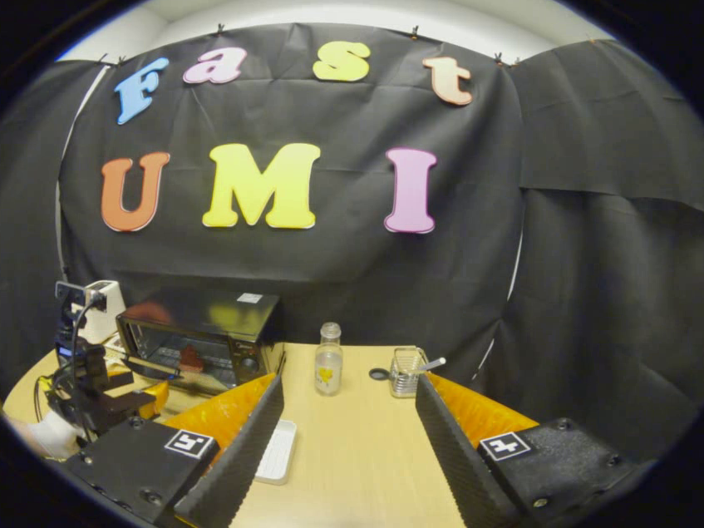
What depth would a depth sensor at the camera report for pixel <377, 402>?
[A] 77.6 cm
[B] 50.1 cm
B
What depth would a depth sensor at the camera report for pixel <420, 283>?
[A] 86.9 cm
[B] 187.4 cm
A
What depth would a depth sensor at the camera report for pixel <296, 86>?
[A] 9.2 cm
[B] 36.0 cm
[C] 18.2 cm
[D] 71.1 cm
D
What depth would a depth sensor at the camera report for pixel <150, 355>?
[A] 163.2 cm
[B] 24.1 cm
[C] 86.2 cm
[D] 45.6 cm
D
